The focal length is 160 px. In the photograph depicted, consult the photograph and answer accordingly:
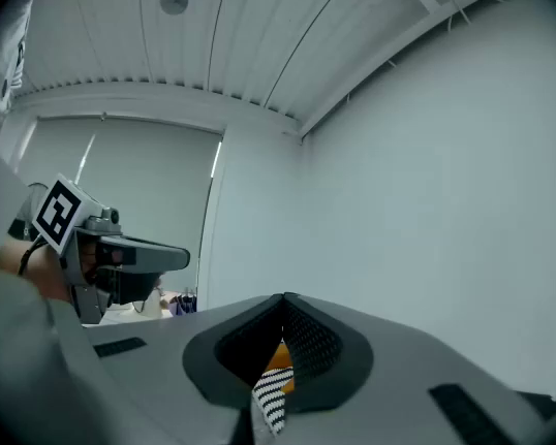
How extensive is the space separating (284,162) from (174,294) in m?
2.004

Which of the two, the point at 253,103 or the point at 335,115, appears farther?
the point at 253,103

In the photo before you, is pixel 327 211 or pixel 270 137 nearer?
pixel 327 211

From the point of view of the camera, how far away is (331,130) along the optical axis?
5.298 feet

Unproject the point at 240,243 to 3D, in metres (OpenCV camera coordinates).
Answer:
(-0.396, 0.218, 1.613)

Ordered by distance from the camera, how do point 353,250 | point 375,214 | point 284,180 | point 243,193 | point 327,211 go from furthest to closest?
point 284,180, point 243,193, point 327,211, point 353,250, point 375,214

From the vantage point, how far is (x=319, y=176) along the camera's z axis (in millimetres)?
1700

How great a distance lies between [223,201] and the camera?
5.279 feet

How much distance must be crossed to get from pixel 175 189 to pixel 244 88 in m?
1.467

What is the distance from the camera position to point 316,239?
1.586 m

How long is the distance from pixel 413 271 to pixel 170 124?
9.117 feet

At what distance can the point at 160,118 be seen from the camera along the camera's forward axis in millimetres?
1476

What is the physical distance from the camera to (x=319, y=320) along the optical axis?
0.072 m

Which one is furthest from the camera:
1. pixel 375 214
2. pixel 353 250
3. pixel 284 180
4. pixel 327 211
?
pixel 284 180

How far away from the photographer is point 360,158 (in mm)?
1190

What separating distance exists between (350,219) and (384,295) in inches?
25.05

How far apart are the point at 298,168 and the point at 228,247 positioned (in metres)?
1.328

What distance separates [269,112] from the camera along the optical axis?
6.084ft

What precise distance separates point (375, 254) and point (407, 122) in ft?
3.223

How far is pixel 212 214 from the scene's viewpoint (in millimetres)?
1550

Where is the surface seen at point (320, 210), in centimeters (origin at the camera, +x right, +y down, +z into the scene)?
(45.3, -12.9, 160.2)

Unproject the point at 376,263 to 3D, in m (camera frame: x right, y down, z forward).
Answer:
(0.664, 0.287, 0.930)

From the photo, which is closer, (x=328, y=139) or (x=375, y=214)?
(x=375, y=214)
